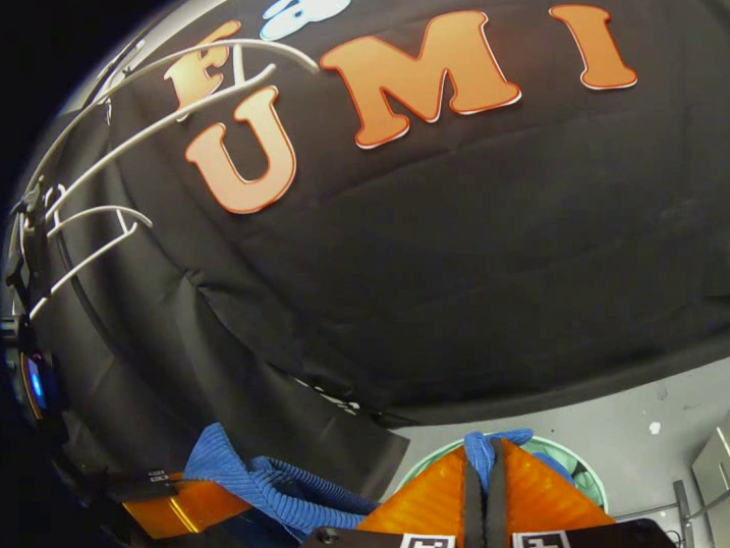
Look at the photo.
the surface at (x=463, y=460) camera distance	107 mm
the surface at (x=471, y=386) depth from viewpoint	959 mm
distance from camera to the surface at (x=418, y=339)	899 mm
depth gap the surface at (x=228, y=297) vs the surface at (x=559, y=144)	394 mm
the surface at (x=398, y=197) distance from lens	715 mm
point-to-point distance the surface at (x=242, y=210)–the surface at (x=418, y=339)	625 mm
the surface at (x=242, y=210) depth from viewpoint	784 mm
